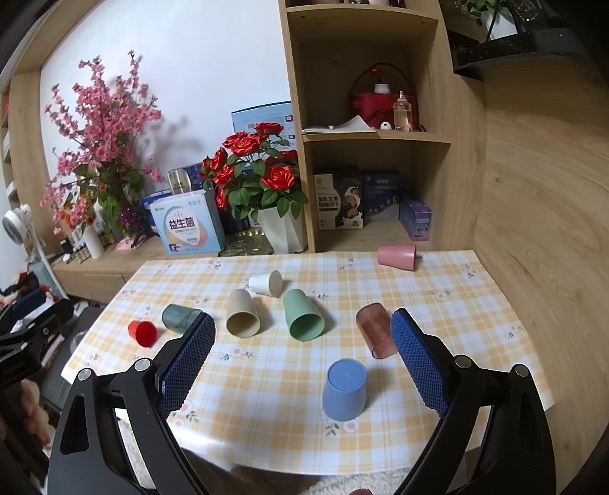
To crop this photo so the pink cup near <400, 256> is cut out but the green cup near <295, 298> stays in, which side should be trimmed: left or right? right
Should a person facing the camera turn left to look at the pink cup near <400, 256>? yes
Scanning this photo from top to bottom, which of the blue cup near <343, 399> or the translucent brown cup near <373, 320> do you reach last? the blue cup
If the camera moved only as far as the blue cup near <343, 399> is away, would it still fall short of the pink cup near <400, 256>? yes
